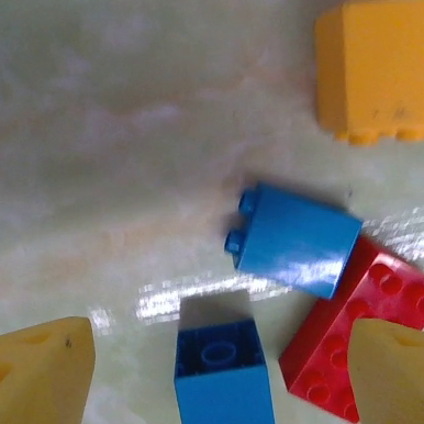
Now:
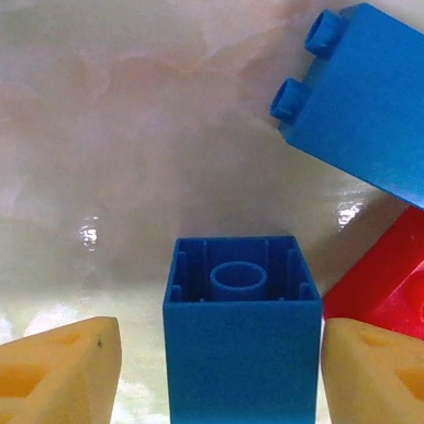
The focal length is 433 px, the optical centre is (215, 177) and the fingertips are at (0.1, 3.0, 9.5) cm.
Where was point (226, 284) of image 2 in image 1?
[211, 359]
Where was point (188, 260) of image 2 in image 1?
[186, 345]
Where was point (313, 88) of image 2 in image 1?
[247, 233]
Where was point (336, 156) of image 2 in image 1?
[268, 272]
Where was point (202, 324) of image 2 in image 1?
[199, 390]
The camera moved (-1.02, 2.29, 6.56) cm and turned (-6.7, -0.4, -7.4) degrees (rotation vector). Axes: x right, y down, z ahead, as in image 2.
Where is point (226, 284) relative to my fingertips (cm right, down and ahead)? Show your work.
Same point in image 1: (211, 359)
Lens distortion: small
With the camera's turn undone = (211, 359) rotated by (6.7, 0.4, 7.4) degrees = (195, 300)
Disparity in x = 195 - 226 = -31 px
Pixels from centre = 195 - 215 = -20 px
Depth = (focal length * move right - pixels from centre * move ahead) / disparity = (433 * (-1.02) - (-20) * 6.56) / (-31) = (-441.66 - (-131.2)) / (-31) = -310.46 / (-31) = 10.0 cm
Right of the camera = (x - centre x) * depth / focal length = (226 - 215) * 10.0 / 433 = 0.3 cm
Down from the camera = (y - centre y) * depth / focal length = (284 - 177) * 10.0 / 433 = 2.5 cm
Offset = (right, down, depth) - fingertips = (0.3, 2.5, 10.0) - (0.1, 3.0, 9.5) = (0.2, -0.5, 0.5) cm
Would closing now pinch that exact spot? maybe
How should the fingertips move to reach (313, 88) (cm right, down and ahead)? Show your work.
Same point in image 1: (247, 233)
Lens distortion: small
With the camera's turn undone = (247, 233) rotated by (6.7, 0.4, 7.4) degrees = (246, 186)
Disparity in y = 186 - 88 = 98 px
Pixels from centre = 186 - 177 = 9 px
Depth = (focal length * move down - pixels from centre * move ahead) / disparity = (433 * 2.29 - 9 * 6.56) / 98 = (991.57 - 59.04) / 98 = 932.53 / 98 = 9.5 cm
Right of the camera = (x - centre x) * depth / focal length = (313 - 215) * 9.5 / 433 = 2.2 cm
Down from the camera = (y - centre y) * depth / focal length = (88 - 177) * 9.5 / 433 = -2.0 cm
Offset = (right, down, depth) - fingertips = (2.2, -2.0, 9.5) - (0.1, 3.0, 9.5) = (2.1, -5.0, 0.0) cm
Would closing now pinch that exact spot? no
